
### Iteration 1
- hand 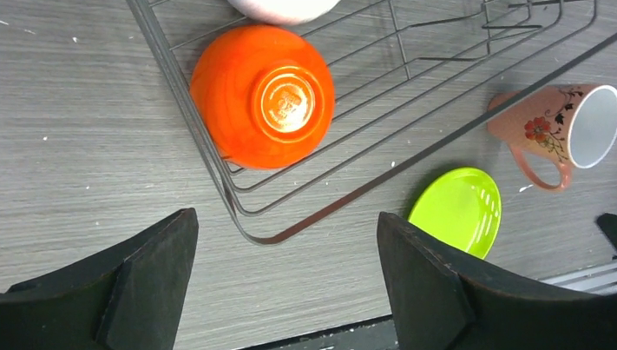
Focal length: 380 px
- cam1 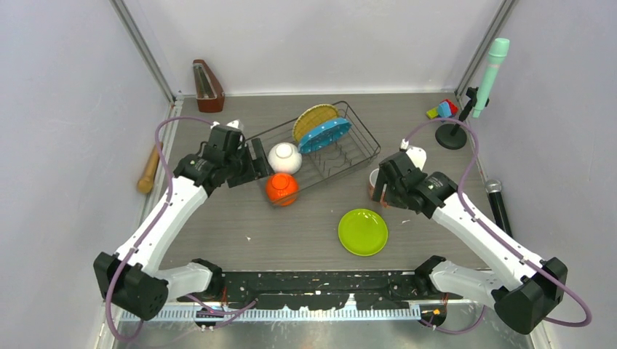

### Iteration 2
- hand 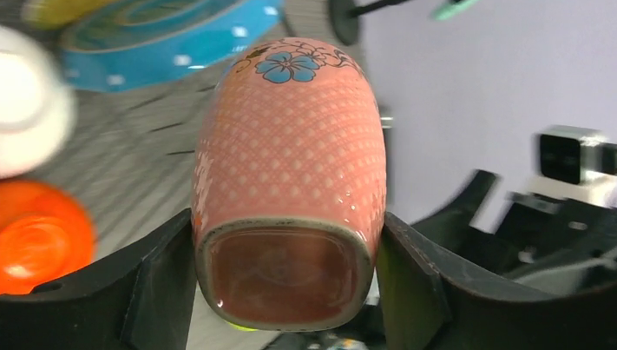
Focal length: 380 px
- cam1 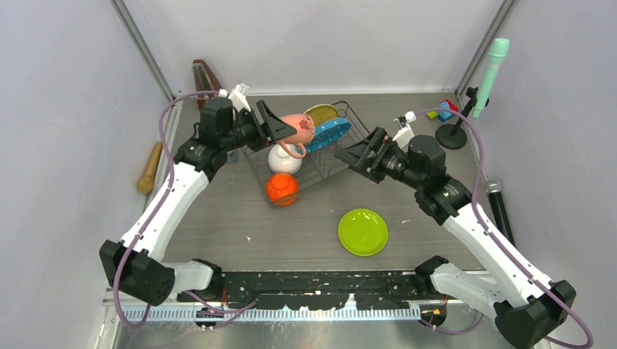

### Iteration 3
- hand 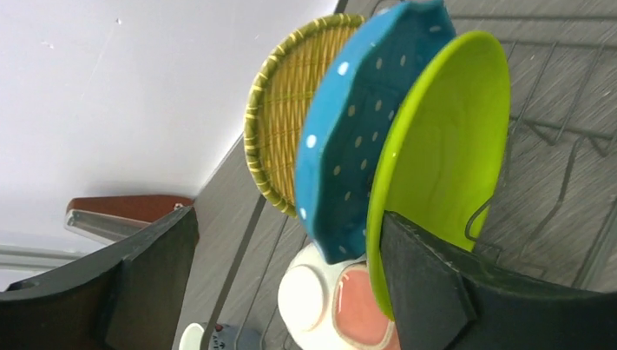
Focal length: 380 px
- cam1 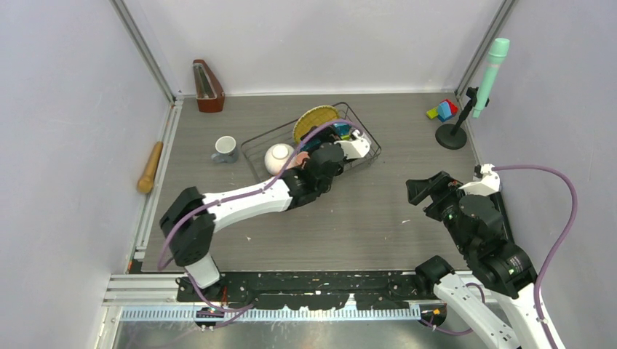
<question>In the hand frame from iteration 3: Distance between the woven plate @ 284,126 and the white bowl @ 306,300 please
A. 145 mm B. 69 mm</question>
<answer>A.</answer>
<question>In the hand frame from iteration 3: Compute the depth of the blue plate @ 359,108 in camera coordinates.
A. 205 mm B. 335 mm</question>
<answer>A.</answer>
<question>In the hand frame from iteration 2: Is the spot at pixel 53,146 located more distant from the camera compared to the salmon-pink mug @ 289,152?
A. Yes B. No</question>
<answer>A.</answer>
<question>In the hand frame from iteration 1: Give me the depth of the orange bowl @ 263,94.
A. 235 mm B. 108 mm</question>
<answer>A.</answer>
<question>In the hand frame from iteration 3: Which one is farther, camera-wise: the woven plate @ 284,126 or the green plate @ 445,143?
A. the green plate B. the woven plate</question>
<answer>B.</answer>
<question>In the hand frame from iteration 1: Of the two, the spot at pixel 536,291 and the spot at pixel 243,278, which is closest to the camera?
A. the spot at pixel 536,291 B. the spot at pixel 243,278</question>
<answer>A.</answer>
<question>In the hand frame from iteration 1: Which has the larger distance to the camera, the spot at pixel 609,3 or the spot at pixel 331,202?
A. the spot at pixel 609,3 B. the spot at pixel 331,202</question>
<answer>A.</answer>
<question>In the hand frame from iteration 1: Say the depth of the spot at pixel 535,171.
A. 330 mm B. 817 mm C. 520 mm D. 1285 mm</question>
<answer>C.</answer>
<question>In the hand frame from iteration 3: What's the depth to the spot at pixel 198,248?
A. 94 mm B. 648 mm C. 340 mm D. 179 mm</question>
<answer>B.</answer>
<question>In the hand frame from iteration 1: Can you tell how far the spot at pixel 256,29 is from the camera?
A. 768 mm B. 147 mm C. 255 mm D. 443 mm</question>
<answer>C.</answer>
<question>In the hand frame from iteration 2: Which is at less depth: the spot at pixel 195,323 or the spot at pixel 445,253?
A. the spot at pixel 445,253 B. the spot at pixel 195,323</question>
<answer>A.</answer>
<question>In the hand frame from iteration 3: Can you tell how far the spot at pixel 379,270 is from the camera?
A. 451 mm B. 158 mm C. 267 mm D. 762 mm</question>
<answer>B.</answer>
